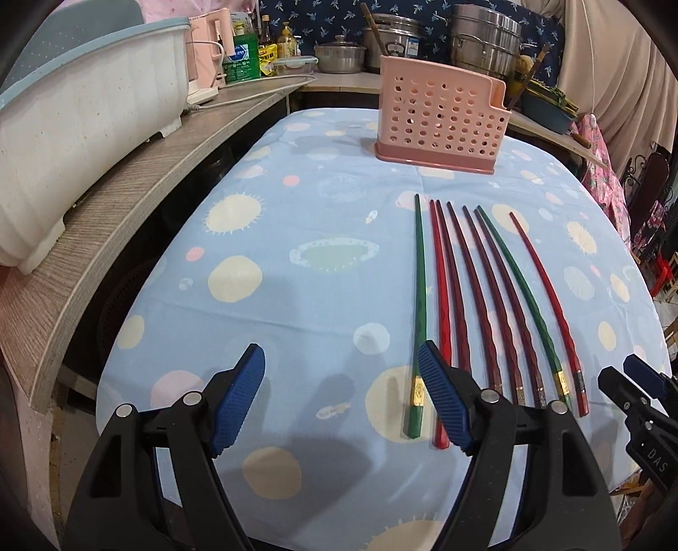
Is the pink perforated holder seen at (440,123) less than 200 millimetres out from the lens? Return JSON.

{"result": false}

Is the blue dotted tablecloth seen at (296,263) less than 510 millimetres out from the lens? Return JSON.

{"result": true}

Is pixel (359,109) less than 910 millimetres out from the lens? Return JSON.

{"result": true}

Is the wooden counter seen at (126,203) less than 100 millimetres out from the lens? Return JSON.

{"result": false}

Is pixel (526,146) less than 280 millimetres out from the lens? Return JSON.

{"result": false}

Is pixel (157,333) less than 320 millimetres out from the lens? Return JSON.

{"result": true}

